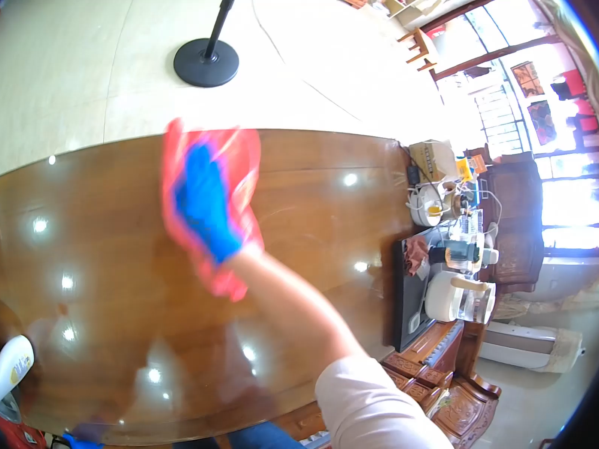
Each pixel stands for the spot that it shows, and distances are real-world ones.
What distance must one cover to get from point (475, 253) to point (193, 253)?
77.7cm

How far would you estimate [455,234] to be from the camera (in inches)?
31.09

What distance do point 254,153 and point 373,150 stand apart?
1.124 ft

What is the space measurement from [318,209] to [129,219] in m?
0.36

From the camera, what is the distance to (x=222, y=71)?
0.85 metres

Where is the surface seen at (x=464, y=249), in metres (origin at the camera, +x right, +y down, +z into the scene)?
(0.558, 0.084, 0.625)

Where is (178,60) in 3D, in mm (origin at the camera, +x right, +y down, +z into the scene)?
(-536, -756, 748)

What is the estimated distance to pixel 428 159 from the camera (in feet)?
2.02

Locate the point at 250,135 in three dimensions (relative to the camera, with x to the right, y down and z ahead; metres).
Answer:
(-0.088, -0.165, 0.397)

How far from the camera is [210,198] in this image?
35.4 cm

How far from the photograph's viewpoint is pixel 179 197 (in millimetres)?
328

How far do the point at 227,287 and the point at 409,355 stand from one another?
54.37 inches

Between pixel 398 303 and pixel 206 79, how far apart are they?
114.2 cm

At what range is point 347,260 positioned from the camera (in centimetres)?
53.5

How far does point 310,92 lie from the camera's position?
0.80 m

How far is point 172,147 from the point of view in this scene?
0.32 metres

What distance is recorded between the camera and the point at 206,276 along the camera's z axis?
0.35 meters

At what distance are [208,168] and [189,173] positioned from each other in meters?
0.03
